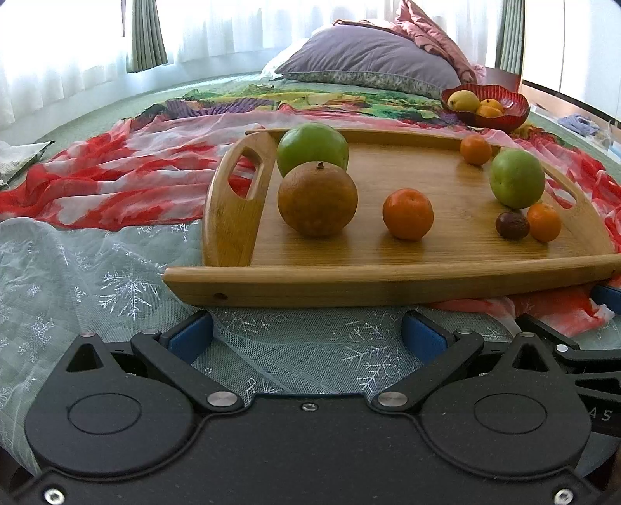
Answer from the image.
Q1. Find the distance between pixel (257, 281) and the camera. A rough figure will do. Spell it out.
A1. one hundred forty-two millimetres

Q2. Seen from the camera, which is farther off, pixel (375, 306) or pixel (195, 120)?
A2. pixel (195, 120)

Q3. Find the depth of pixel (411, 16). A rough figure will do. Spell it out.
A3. eight hundred ninety-one millimetres

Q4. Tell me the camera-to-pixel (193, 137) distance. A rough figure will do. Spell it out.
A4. three hundred eighty-six millimetres

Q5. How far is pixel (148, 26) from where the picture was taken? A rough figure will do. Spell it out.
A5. one thousand eighty-two millimetres

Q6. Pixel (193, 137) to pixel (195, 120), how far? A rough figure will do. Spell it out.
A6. ninety-four millimetres

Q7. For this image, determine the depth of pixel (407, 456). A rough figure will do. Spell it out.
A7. forty-one millimetres

